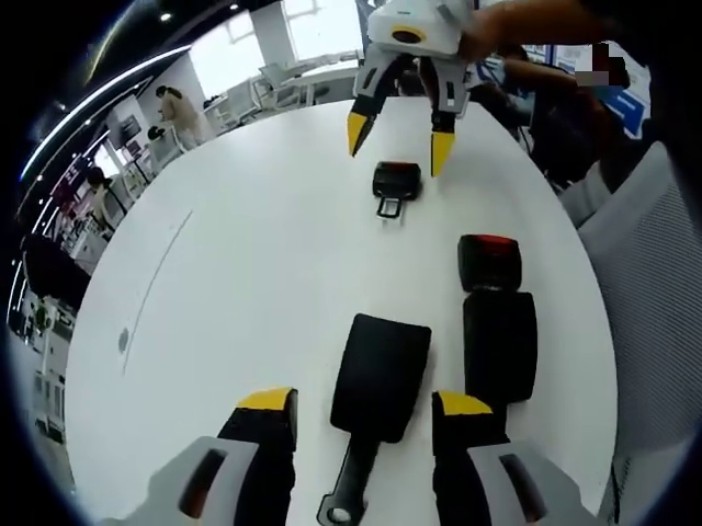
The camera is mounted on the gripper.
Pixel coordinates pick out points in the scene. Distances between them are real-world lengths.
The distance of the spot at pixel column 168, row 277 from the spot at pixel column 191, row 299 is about 8.4 cm.
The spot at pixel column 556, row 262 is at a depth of 18.3 cm.
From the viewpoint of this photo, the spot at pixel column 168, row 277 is 24.8 cm away.
